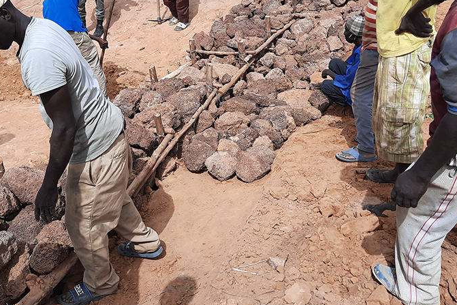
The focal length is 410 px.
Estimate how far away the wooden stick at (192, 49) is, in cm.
639.5
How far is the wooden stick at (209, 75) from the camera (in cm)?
522.3
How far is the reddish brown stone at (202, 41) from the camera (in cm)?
652.0
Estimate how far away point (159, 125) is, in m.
4.219
